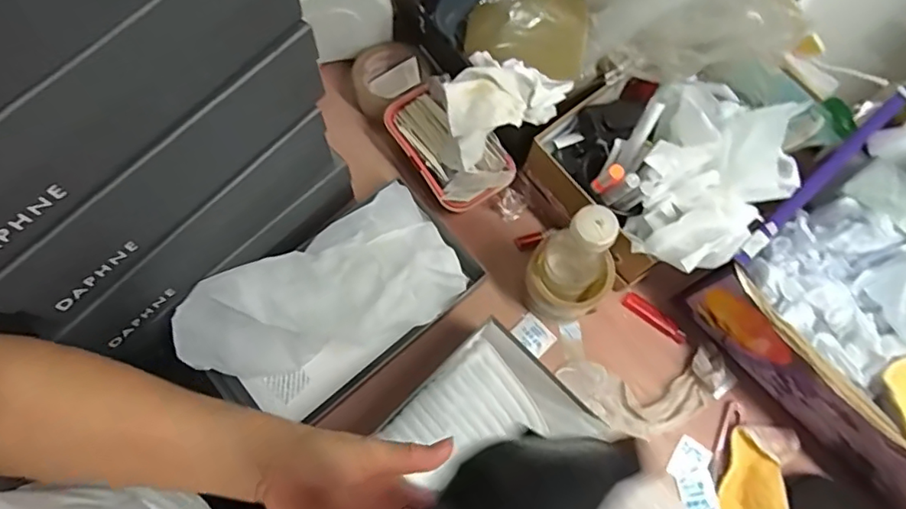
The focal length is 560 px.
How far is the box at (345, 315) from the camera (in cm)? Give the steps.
Edges: (182, 362), (408, 190)
True size ≈ 30.9 cm
Size in pixels = √((408 − 182)² + (362 − 190)²) = 284 px
Distance from the camera = focal length × true size ÷ size in pixels = 560 × 30.9 ÷ 284 = 60.9 cm
